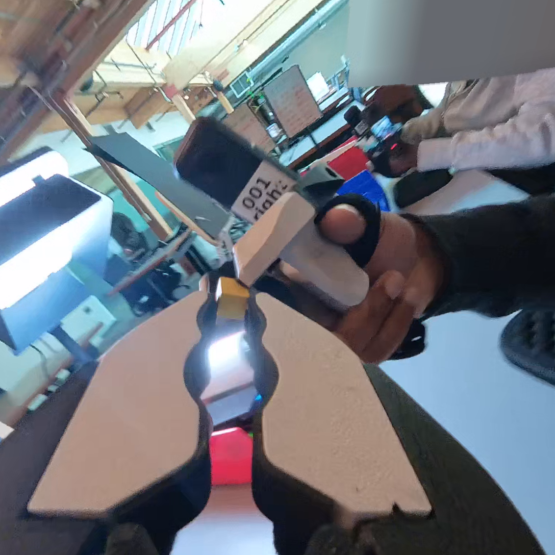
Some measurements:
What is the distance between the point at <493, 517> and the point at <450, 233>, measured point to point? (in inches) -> They're about 9.5 inches apart.
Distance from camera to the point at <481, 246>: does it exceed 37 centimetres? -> No.
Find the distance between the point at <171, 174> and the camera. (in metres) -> The camera is 1.289 metres from the point at <171, 174>.
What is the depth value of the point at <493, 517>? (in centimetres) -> Somewhere near 6.3 centimetres.
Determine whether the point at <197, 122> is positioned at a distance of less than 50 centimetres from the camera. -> Yes.
